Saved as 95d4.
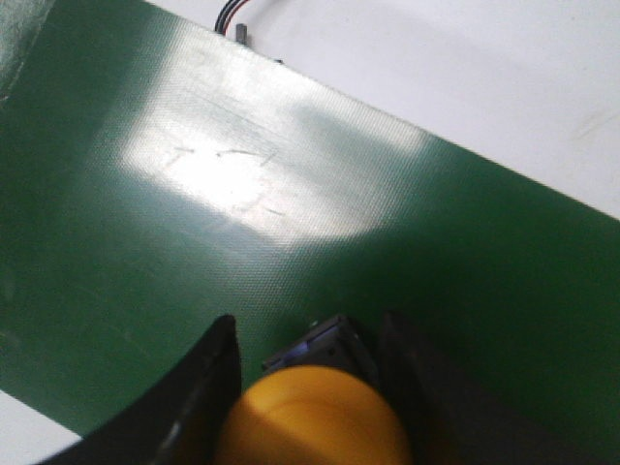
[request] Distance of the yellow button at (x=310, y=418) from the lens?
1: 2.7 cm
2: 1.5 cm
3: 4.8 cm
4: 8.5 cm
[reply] 4: 8.5 cm
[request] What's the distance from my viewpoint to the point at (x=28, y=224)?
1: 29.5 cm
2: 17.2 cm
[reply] 2: 17.2 cm
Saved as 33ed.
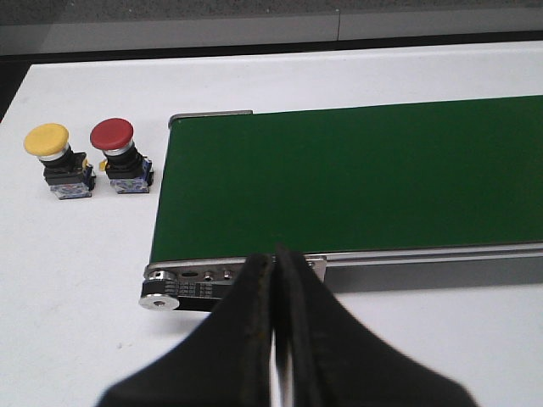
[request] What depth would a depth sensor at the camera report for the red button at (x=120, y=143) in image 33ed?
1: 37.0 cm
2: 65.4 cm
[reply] 1: 37.0 cm
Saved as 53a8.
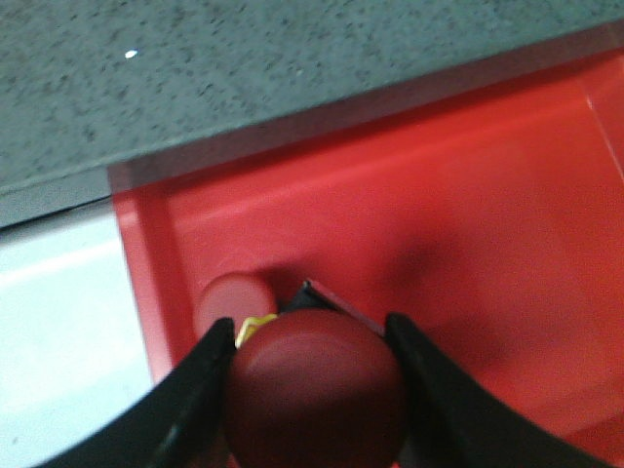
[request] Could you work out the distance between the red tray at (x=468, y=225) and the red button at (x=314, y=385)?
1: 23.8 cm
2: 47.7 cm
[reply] 1: 23.8 cm
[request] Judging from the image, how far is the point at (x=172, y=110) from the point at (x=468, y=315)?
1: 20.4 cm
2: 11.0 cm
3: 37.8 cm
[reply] 1: 20.4 cm
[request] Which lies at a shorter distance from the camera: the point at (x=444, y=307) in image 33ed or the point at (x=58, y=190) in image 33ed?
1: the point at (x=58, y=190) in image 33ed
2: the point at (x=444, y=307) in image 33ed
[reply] 2: the point at (x=444, y=307) in image 33ed
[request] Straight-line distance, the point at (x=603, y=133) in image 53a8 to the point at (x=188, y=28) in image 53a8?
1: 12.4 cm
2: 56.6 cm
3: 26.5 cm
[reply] 3: 26.5 cm
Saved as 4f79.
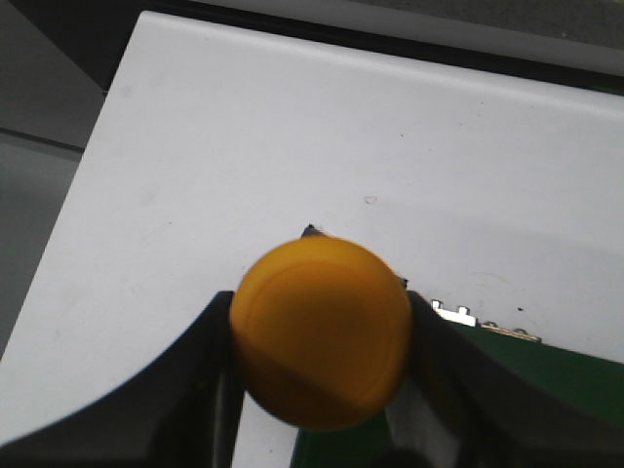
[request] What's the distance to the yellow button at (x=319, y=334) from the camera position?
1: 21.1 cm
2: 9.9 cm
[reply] 2: 9.9 cm
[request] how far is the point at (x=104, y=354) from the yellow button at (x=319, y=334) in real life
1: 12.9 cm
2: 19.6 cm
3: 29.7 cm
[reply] 3: 29.7 cm
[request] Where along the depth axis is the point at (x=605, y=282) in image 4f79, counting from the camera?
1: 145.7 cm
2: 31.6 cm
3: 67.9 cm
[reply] 2: 31.6 cm
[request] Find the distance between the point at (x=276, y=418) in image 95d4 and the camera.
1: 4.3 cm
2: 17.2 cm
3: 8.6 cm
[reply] 3: 8.6 cm
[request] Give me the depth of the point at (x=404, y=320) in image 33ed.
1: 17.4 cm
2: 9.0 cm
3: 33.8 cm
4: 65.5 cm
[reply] 3: 33.8 cm
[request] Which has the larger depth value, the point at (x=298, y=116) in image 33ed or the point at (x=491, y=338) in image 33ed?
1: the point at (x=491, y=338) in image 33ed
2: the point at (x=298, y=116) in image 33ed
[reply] 2: the point at (x=298, y=116) in image 33ed
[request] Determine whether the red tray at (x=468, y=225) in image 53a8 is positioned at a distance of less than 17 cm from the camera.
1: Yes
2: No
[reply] 2: No
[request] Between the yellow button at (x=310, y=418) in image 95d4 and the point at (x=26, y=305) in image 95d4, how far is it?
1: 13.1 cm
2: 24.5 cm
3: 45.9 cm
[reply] 1: 13.1 cm
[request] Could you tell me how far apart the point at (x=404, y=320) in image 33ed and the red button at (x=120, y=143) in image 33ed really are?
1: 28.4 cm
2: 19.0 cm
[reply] 1: 28.4 cm
